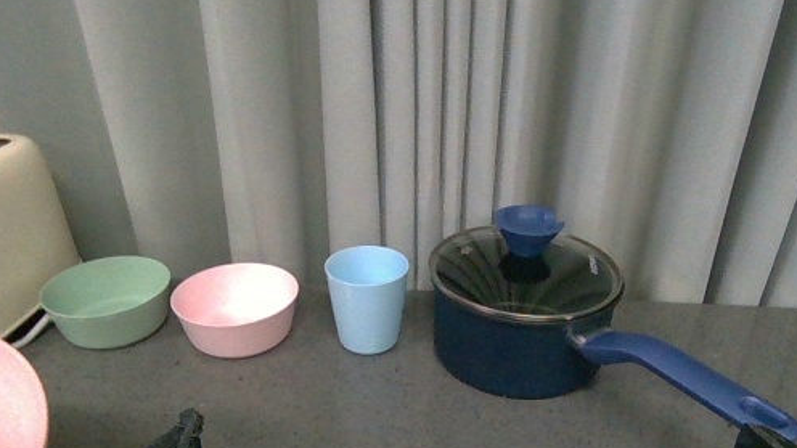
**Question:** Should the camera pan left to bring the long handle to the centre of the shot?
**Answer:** no

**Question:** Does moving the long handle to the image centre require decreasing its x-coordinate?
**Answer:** yes

